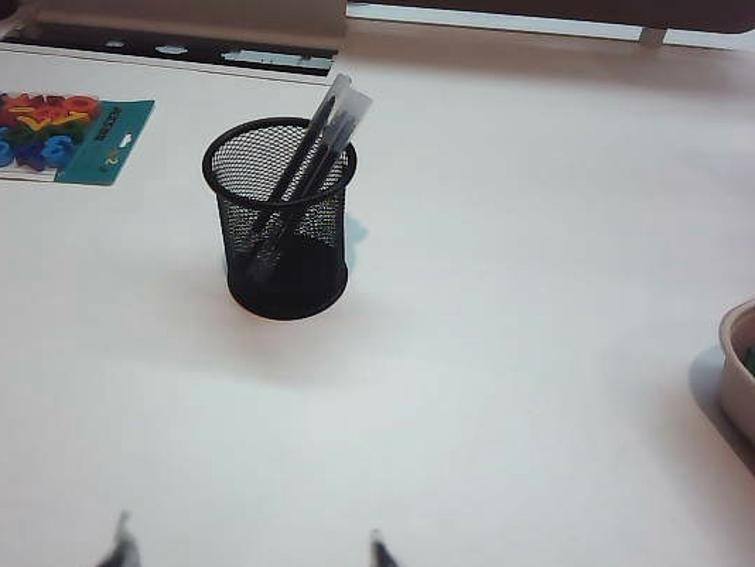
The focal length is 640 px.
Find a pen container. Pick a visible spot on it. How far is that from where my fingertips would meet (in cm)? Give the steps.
Where the fingertips would meet: at (250, 552), depth ≈ 9.6 cm
Pen container: at (282, 236), depth ≈ 37.4 cm
Forward = object depth - fingertip depth = 37.4 - 9.6 = 27.8 cm
Right of the fingertips ≈ -0.8 cm
Down from the fingertips ≈ -7.5 cm
Total distance = sqrt(forward^2 + right^2 + down^2) = sqrt(27.8^2 + (-0.8)^2 + (-7.5)^2) = 28.8 cm
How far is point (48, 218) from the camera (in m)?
0.498
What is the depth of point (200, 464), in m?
0.349
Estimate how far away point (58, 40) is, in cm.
71.2
